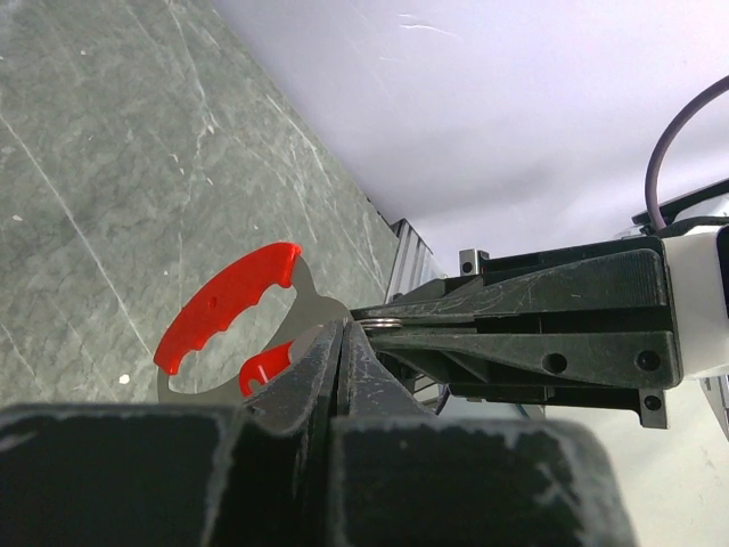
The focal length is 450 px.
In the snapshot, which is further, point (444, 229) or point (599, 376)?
point (444, 229)

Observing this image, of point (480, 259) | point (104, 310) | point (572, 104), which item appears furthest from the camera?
point (572, 104)

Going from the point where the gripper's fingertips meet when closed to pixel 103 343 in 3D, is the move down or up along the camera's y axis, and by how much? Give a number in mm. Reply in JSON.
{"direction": "down", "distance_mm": 29}

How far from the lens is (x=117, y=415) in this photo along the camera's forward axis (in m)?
0.036

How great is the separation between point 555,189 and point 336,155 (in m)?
0.370

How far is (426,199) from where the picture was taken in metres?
0.786

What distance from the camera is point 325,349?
112 mm

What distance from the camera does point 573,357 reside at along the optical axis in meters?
0.171

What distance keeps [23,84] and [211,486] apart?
430mm

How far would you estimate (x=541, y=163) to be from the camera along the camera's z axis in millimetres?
712

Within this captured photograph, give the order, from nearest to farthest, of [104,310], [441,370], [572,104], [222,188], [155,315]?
[441,370] < [104,310] < [155,315] < [222,188] < [572,104]

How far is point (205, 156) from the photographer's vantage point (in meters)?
0.471

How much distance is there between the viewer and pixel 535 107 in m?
0.663

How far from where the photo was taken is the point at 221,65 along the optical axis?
56.2 cm

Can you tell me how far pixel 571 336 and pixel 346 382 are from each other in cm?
11.7

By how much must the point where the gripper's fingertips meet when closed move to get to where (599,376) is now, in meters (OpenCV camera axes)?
(0.089, 0.019, 0.019)

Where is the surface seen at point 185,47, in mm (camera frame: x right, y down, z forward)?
(-210, -269, 519)

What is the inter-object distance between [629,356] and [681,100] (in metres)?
0.639

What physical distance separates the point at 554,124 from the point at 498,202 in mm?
150

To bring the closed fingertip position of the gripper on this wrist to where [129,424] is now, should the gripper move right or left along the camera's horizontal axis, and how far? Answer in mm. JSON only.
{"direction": "left", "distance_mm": 19}

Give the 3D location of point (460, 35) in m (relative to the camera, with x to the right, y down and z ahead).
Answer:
(0.137, -0.339, 0.623)

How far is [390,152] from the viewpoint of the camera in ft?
2.439

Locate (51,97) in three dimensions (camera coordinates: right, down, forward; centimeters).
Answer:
(-25.3, -14.5, 35.7)

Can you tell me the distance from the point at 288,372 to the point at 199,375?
29.5 cm

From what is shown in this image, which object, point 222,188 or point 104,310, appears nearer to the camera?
point 104,310

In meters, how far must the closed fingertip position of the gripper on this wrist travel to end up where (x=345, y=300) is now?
0.421

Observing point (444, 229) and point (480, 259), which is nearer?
point (480, 259)
